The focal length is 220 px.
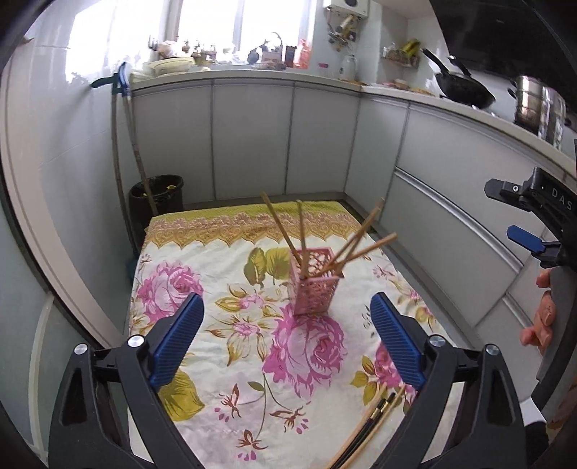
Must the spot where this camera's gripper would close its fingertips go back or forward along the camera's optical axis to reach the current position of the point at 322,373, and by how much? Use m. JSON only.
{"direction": "forward", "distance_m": 0.168}

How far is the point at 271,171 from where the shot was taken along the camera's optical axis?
1.197m

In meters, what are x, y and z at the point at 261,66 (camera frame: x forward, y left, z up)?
(1.168, 0.184, 1.133)

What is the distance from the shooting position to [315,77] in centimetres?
92.6

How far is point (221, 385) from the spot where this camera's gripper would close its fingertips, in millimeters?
251

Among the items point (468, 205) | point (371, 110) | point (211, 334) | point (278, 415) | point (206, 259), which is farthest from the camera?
point (371, 110)

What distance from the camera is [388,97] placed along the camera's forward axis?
0.866 m

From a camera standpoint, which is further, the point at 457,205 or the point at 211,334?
the point at 457,205

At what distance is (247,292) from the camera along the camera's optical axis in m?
0.423

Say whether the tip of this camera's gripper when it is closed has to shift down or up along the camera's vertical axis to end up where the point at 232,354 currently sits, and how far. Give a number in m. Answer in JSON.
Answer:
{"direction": "down", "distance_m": 0.156}

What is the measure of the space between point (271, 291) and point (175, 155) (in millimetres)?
914

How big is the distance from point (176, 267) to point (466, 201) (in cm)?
92.2

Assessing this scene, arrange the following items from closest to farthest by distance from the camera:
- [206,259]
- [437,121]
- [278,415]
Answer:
[278,415] < [206,259] < [437,121]

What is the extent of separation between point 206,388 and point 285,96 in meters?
1.172

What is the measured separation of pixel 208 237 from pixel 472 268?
88.4cm

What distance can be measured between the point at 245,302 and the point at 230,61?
163.6 centimetres

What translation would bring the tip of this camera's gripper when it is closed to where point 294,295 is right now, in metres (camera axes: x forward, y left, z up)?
(0.236, -0.011, -0.065)

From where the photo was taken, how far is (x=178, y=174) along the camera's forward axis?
102.9 centimetres

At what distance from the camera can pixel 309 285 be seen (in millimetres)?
347

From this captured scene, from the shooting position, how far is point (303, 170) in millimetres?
1257

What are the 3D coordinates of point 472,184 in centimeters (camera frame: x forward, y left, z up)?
(57.0, -64.7, 18.2)

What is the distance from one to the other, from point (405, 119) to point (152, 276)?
1100 mm

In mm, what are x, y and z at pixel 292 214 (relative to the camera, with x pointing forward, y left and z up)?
(662, -12, 64)

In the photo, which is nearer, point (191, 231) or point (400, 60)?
point (191, 231)

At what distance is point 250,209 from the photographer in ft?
2.145

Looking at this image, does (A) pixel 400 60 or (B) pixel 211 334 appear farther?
(A) pixel 400 60

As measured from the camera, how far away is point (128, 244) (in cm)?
75.3
